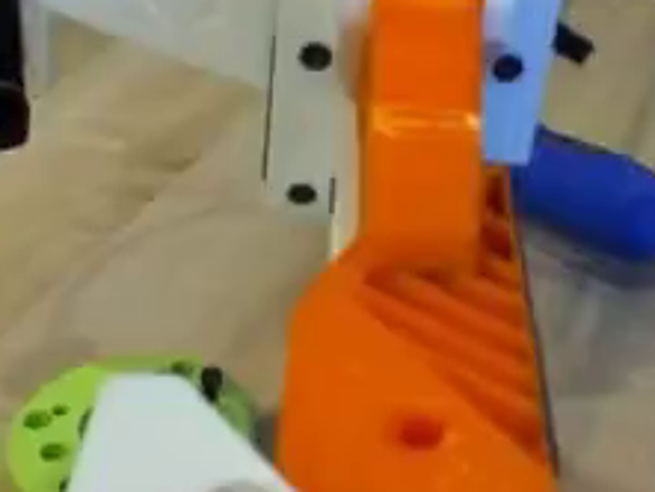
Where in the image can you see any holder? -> (57, 425)
